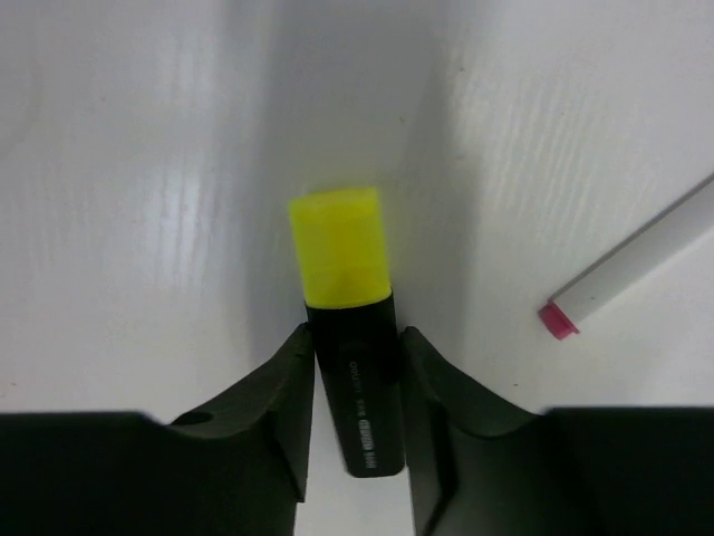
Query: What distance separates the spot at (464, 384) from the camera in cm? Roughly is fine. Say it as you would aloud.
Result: nine centimetres
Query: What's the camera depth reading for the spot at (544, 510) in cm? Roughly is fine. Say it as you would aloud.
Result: four centimetres
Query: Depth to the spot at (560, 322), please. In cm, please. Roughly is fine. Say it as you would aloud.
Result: fourteen centimetres
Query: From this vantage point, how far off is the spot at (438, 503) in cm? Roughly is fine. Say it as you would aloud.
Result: seven centimetres
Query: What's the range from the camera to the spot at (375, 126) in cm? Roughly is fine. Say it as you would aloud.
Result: twelve centimetres
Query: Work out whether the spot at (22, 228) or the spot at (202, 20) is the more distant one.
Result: the spot at (22, 228)
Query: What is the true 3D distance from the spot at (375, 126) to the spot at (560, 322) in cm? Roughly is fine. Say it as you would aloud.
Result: eight centimetres
